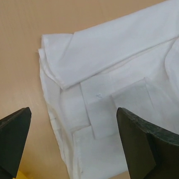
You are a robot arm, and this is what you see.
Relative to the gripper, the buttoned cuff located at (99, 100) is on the right.
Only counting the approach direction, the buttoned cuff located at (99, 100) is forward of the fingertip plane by 3.7 in.
